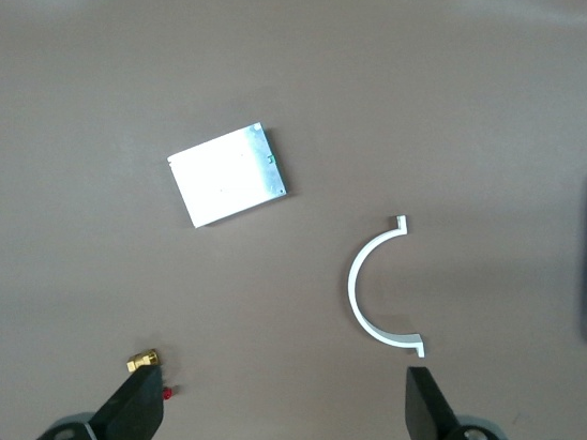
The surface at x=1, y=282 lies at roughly sixty-one centimetres from the camera.
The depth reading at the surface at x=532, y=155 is fifty-six centimetres.
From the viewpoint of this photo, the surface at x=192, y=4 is fifty-seven centimetres away.
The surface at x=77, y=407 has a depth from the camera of sixty-two centimetres.
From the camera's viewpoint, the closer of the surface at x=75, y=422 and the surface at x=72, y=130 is the surface at x=75, y=422.
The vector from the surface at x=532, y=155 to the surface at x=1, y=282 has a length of seventy-eight centimetres.
